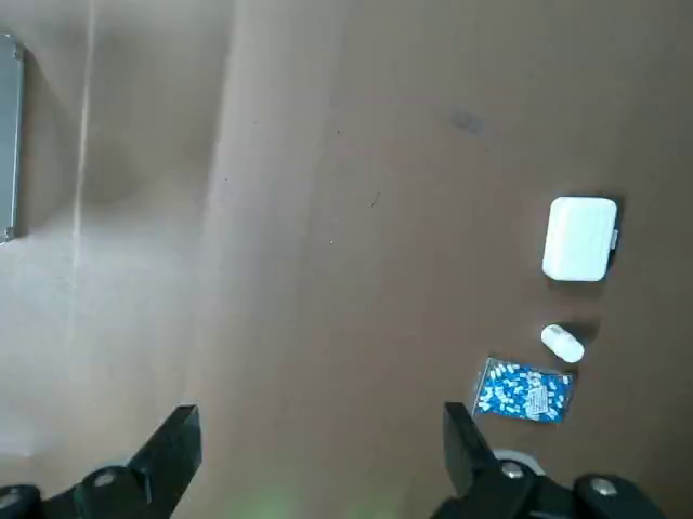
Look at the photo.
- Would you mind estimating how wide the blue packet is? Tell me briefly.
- About 8.0 cm, judging by the image.
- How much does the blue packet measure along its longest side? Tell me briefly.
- Around 13.9 cm long.
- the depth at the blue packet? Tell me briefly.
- 60.5 cm, roughly.
